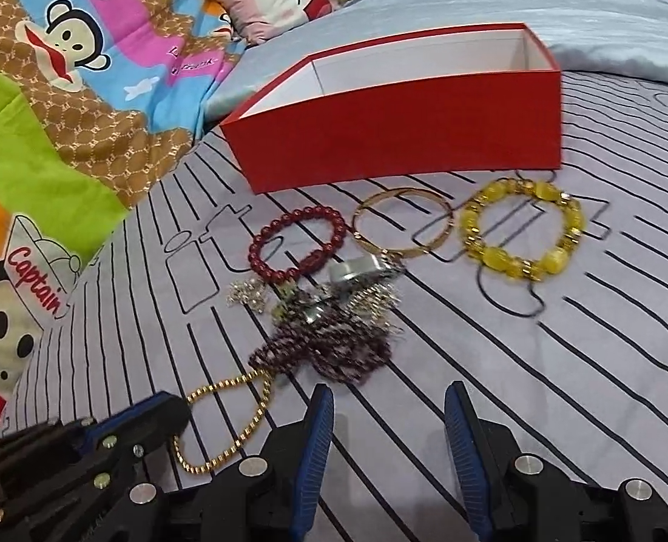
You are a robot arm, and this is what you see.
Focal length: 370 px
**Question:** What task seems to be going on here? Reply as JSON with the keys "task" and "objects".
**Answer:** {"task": "picking up jewelry, probably to put it in the box", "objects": ["bracelets", "tangled beaded jewelry", "red box"]}

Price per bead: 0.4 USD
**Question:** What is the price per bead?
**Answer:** The price per bead is 0.4 USD.

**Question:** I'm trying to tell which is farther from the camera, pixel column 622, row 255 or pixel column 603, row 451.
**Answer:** Pixel column 622, row 255 is further.

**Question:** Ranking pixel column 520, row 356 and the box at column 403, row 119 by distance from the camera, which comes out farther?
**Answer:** The box at column 403, row 119, it's more distant.

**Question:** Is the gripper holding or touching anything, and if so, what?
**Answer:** One black gripper on the left appears to be at a gold beaded bracelet, while the jaws at the bottom center are open and empty.

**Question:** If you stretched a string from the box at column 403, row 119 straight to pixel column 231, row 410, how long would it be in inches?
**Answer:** My estimate is 7.3 inches.

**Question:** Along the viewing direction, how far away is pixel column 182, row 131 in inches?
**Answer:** It's about 19.3 inches away.

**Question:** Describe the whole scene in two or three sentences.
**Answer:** Several pieces of jewelry, including red, yellow and gold-colored bracelets and a tangled dark beaded piece, lie on a light sheet with black stripes. An open red container with a white inside sits behind them, and colorful cartoon-print fabric is bunched up on the left. Black gripper parts with blue pads reach in from the bottom of the view.

